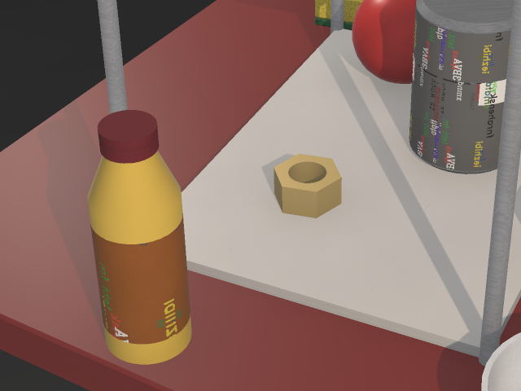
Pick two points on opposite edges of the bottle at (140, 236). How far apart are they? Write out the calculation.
Actual span ~ 4.8 cm
Edges: (93, 242), (184, 231)
Span in pixels = sqrt((184 - 93)**2 + (242 - 231)**2) = 92 px
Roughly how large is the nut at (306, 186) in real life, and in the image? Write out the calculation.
Actual span ~ 4.2 cm
Edges: (274, 186), (341, 186)
Span in pixels = 341 - 274 = 67 px
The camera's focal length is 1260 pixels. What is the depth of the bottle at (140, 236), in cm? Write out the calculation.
Distance = focal length * actual span / span in pixels = 1260 * 4.8 / 92 = 65.7 cm
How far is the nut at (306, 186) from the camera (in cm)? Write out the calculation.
Distance = focal length * actual span / span in pixels = 1260 * 4.2 / 67 = 79.0 cm
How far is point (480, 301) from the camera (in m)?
0.721
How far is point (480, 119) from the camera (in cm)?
79.7
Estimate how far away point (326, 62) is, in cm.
95.2
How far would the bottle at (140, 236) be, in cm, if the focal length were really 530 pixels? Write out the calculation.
Distance = focal length * actual span / span in pixels = 530 * 4.8 / 92 = 27.7 cm
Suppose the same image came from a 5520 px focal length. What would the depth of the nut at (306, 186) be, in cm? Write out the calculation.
Distance = focal length * actual span / span in pixels = 5520 * 4.2 / 67 = 346.0 cm
